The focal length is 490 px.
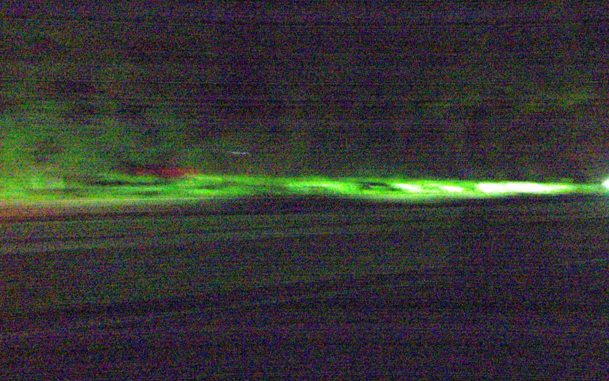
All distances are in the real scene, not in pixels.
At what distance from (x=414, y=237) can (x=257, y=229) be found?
2.56 metres

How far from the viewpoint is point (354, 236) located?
7396mm

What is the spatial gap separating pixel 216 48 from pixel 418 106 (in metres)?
17.8

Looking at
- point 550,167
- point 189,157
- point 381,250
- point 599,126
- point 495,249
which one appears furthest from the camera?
point 599,126

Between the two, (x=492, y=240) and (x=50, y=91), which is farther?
(x=50, y=91)

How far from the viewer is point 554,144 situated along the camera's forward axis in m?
36.7

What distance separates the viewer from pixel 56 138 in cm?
2373

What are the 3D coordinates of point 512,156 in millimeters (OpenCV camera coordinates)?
(16013, -2510, 35972)

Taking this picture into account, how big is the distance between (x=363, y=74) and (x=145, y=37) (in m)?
12.7

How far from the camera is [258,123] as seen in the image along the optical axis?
30.9 metres

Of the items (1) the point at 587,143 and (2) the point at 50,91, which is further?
(1) the point at 587,143

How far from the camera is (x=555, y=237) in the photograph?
806 cm

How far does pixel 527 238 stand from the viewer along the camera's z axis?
7.78 meters

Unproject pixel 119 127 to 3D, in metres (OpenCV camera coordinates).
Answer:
(-8.73, -2.97, 24.96)

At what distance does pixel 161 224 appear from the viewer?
5.80 metres

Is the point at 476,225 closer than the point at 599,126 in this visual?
Yes

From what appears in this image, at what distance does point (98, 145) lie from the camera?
940 inches

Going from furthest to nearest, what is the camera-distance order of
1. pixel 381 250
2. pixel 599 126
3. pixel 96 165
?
pixel 599 126
pixel 96 165
pixel 381 250

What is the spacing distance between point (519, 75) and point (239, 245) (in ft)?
73.7

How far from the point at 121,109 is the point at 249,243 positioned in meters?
21.7

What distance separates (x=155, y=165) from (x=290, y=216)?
761 inches

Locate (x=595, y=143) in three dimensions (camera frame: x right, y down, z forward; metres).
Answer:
(23.12, -3.56, 36.30)

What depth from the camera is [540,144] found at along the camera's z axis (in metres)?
33.2
